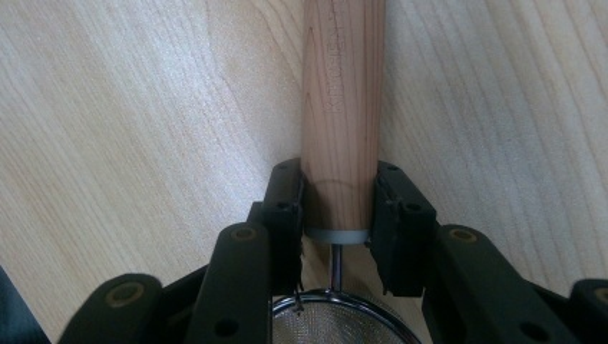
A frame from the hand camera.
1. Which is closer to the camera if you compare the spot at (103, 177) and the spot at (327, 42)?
The spot at (327, 42).
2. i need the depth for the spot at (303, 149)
9.1 centimetres.
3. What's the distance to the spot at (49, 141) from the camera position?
11.6 centimetres.
